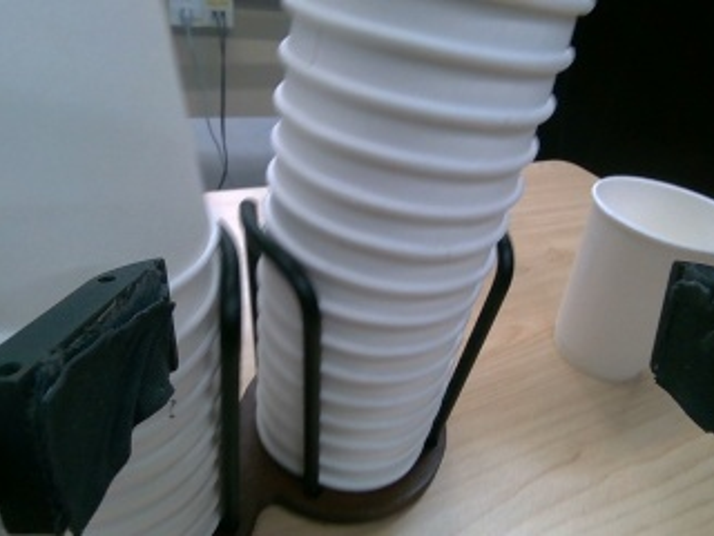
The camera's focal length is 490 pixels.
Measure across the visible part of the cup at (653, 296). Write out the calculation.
Real size ≈ 12.1 cm
Endpoints: (632, 375), (683, 188)
Size in the image = √((683 − 632)² + (375 − 188)²) = 194 px
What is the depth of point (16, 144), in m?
0.090
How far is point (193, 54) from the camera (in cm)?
138.6
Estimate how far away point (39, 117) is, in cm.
9.0
